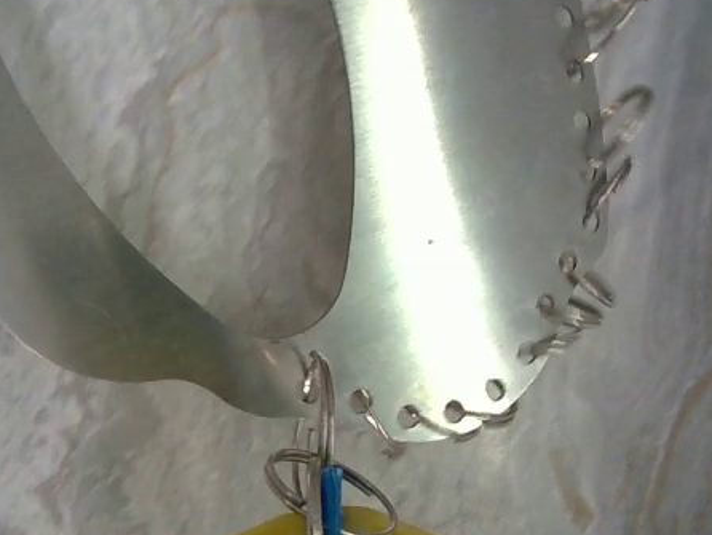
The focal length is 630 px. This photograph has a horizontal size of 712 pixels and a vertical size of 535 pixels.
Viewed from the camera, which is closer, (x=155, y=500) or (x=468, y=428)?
(x=155, y=500)

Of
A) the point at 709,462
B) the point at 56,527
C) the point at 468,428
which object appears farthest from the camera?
the point at 709,462

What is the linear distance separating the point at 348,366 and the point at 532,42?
0.08m

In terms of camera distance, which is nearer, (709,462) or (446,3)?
(446,3)

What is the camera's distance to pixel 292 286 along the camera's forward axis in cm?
12.2

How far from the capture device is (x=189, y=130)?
0.11 m

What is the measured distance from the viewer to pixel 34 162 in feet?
0.34

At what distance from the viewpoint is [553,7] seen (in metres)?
0.13

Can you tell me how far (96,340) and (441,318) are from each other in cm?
6.8

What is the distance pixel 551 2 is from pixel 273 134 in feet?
0.21

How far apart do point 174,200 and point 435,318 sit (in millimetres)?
57

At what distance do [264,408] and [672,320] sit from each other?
0.338 ft

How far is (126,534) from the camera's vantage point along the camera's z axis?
0.378 feet

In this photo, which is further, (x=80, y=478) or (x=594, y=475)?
(x=594, y=475)

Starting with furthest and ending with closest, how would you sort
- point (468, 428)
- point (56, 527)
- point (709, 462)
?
point (709, 462), point (468, 428), point (56, 527)

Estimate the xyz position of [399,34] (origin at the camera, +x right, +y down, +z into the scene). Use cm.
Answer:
(0.8, -4.5, 12.3)

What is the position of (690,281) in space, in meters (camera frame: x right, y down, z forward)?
(0.082, 0.004, 0.157)

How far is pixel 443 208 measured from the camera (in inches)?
5.06

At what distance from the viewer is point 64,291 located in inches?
4.20

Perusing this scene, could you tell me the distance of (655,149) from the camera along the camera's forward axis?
0.15 metres

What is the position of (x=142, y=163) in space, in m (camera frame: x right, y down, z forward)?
(-0.038, -0.019, 0.111)

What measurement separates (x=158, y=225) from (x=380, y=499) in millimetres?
69

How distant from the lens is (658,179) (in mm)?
150
